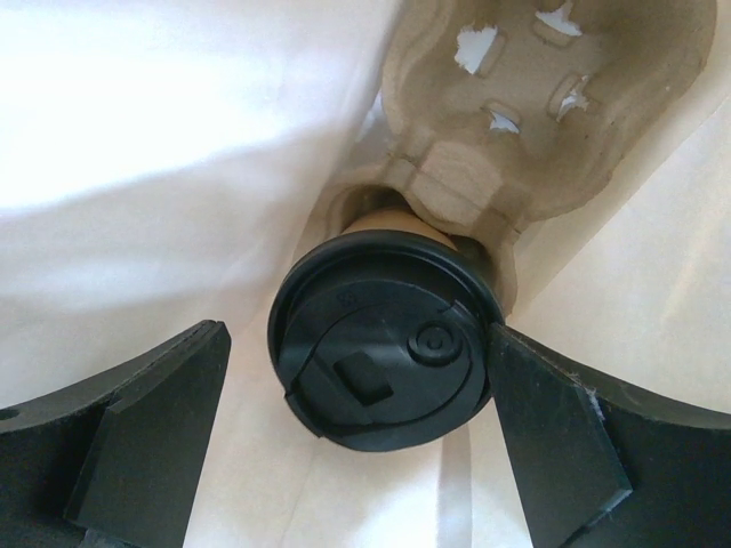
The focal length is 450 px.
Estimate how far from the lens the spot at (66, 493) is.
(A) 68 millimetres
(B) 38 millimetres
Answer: A
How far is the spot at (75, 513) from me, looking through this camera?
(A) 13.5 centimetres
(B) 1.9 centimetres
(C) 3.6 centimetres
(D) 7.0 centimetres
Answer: D
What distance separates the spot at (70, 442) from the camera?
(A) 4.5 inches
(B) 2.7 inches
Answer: B
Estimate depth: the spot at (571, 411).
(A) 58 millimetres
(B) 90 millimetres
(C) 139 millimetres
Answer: B
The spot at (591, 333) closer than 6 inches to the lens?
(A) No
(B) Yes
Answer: A
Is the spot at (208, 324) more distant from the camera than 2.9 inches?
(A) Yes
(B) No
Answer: A
